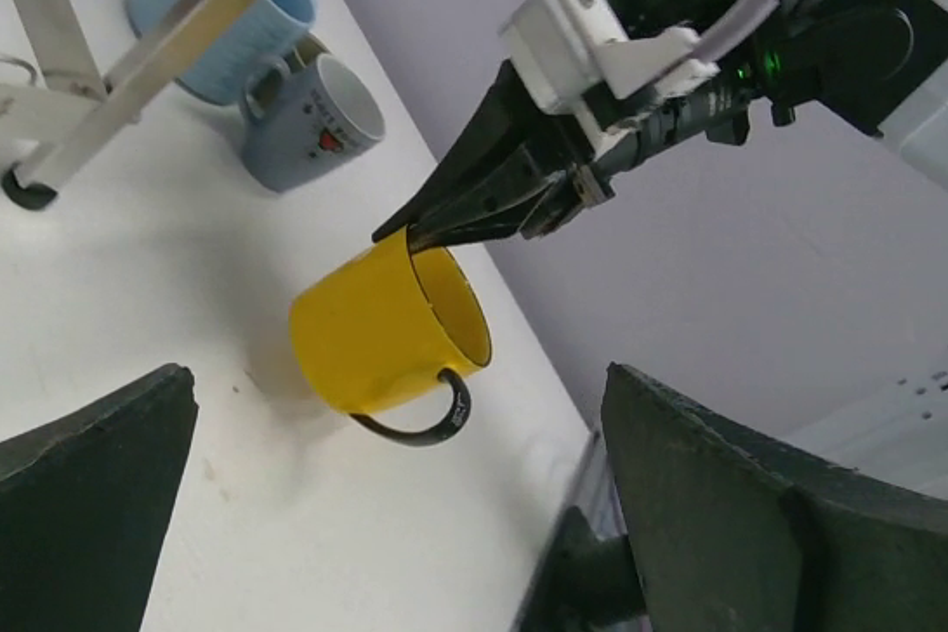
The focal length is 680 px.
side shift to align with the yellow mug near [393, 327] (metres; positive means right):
-0.005
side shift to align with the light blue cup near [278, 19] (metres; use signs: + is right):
-0.083
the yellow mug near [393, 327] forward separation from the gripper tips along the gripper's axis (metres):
0.126
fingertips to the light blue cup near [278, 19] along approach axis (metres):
0.333
